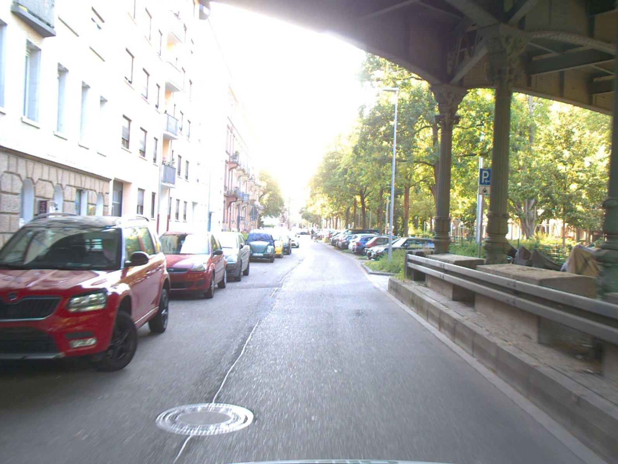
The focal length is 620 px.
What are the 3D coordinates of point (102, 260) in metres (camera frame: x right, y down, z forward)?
(-2.45, 0.32, 7.45)

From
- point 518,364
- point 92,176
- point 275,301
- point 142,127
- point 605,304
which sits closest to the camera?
point 605,304

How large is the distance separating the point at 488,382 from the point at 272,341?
127 inches

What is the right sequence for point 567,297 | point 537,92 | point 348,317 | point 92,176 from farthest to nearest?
point 92,176
point 537,92
point 348,317
point 567,297

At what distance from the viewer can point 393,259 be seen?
2596 cm

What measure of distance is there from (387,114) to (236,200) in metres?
45.7

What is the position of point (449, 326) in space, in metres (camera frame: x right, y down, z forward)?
(2.10, 1.34, 9.29)

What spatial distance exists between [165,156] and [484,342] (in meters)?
31.5

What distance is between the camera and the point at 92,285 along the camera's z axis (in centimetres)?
652

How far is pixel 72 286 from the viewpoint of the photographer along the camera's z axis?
634 centimetres

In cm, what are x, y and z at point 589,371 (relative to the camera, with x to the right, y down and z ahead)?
(252, 119, 559)

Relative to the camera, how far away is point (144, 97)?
3036 centimetres

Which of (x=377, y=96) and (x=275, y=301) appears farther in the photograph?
(x=377, y=96)

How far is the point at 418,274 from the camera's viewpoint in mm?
15289

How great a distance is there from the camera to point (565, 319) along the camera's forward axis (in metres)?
6.09

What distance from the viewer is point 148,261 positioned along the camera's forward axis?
298 inches

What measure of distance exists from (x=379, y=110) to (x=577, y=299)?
2295 cm

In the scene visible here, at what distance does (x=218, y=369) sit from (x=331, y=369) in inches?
49.8

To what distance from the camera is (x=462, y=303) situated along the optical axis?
35.2 ft

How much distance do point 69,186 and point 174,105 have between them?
18.4 meters

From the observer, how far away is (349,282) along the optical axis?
19936 millimetres

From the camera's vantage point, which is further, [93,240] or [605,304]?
[93,240]

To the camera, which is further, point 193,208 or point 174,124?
point 193,208
